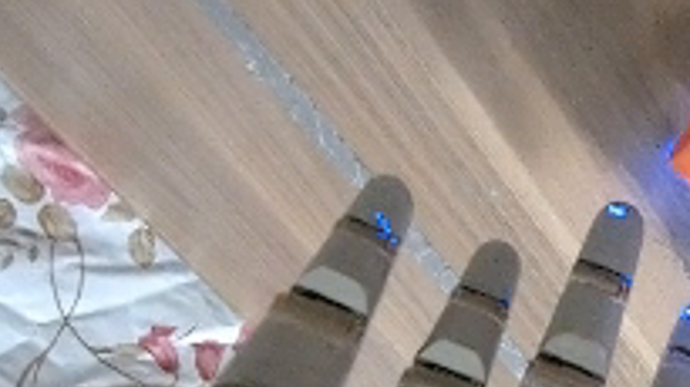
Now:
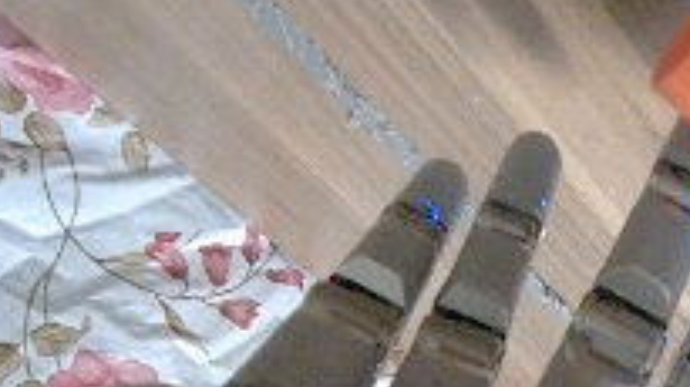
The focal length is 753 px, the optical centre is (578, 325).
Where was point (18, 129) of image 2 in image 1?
[32, 219]
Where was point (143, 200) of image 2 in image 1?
[143, 293]
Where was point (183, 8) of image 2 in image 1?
[223, 109]
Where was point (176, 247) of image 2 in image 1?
[170, 341]
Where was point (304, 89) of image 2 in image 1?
[328, 185]
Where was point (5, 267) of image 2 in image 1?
out of view
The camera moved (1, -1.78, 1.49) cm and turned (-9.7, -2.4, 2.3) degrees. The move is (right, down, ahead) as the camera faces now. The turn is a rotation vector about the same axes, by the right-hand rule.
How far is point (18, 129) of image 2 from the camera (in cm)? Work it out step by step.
Same point in image 1: (32, 219)
Lens distortion: small, but non-square pixels can throw off triangulation
Estimated depth ≈ 41.6 cm
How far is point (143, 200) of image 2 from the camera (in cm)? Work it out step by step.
Same point in image 1: (143, 293)
Lens distortion: small, but non-square pixels can throw off triangulation
Estimated depth ≈ 45.4 cm
